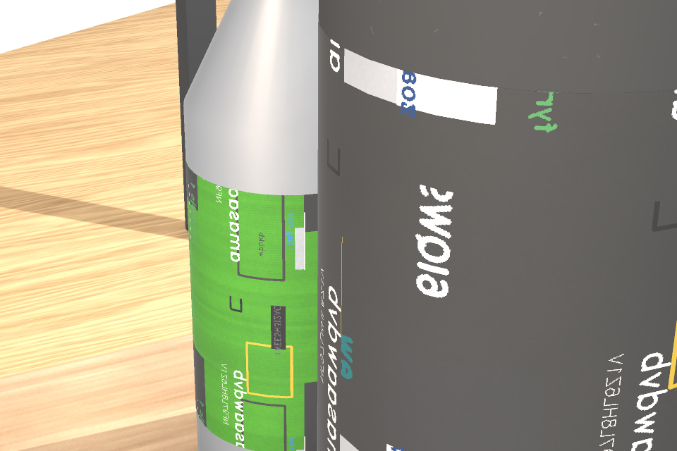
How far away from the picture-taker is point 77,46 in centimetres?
378.4

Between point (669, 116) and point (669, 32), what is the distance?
1.4 cm

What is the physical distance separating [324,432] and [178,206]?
98.32 inches

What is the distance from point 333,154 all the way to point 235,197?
0.304 feet

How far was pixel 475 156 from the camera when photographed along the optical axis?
0.218m

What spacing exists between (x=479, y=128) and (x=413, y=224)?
23mm

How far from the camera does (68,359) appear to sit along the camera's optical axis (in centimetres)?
216.9

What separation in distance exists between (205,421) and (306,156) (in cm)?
9.2

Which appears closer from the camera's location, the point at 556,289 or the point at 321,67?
the point at 556,289

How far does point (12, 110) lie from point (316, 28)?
10.075ft

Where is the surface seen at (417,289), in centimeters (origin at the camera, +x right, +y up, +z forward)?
(1.4, -1.2, 23.4)

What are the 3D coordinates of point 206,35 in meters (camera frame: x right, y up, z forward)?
(-0.245, 0.352, 2.437)

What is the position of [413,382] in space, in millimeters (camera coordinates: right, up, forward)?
(14, -29, 242)

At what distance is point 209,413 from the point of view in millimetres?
370

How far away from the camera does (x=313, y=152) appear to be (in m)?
0.326

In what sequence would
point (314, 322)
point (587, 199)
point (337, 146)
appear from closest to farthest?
point (587, 199) < point (337, 146) < point (314, 322)

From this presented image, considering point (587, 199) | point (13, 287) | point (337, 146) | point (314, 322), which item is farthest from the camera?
point (13, 287)

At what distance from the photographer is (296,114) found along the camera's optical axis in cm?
32.4

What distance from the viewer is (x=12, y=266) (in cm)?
248.4

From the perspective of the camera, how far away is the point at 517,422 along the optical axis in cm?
23.7

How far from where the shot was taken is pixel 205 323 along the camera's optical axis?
35.8 centimetres

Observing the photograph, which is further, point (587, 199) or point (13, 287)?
point (13, 287)

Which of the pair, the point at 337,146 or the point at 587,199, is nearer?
the point at 587,199
